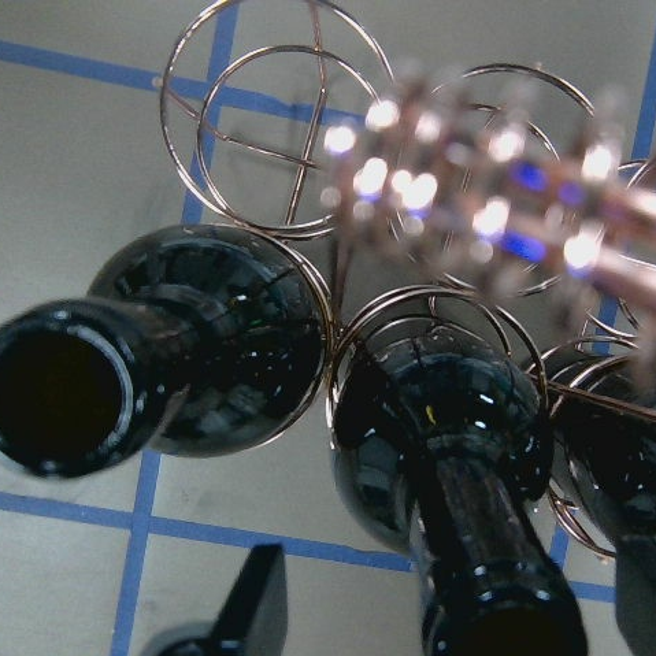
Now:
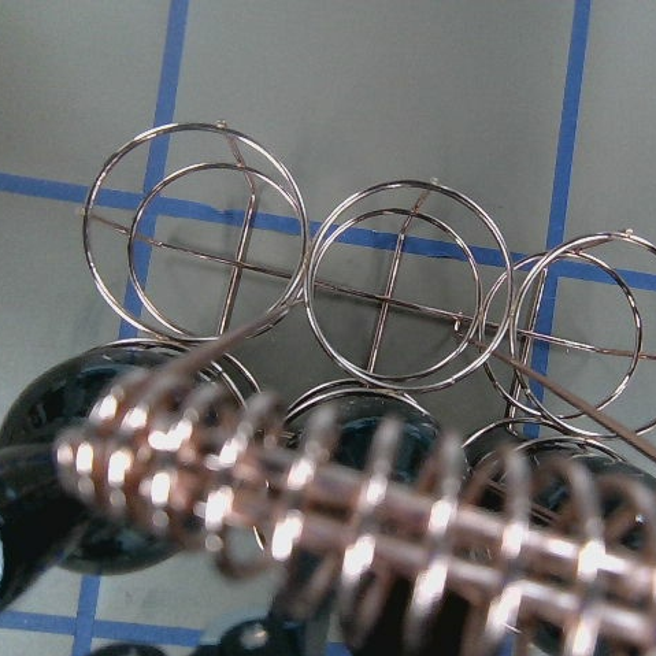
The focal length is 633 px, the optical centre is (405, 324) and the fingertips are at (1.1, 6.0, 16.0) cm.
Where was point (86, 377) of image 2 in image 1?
[168, 251]
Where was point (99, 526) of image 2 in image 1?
[193, 398]
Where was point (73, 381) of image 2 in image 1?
[154, 255]
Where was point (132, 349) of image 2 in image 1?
[210, 227]
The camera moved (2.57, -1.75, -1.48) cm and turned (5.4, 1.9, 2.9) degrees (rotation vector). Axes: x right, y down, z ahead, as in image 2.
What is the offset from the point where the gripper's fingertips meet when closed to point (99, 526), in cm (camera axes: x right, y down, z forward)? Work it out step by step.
Match in image 1: (193, 398)
Lens distortion: small
Corrected for the turn = (193, 398) rotated by (-5.4, -1.9, -2.9) degrees = (171, 472)
Parallax in x = 171 - 99 = 72 px
Pixels from centre = 171 - 405 = -234 px
Depth = (focal length * move right - pixels from centre * move ahead) / parallax = (633 * 2.57 - (-234) * (-1.48)) / 72 = (1626.81 - 346.32) / 72 = 1280.49 / 72 = 17.8 cm
Right of the camera = (x - centre x) * depth / focal length = (99 - 405) * 17.8 / 633 = -8.6 cm
Down from the camera = (y - centre y) * depth / focal length = (526 - 324) * 17.8 / 633 = 5.7 cm
Offset = (right, down, depth) - fingertips = (-8.6, 5.7, 17.8) - (1.1, 6.0, 16.0) = (-9.7, -0.3, 1.8) cm
Between the fingers? no
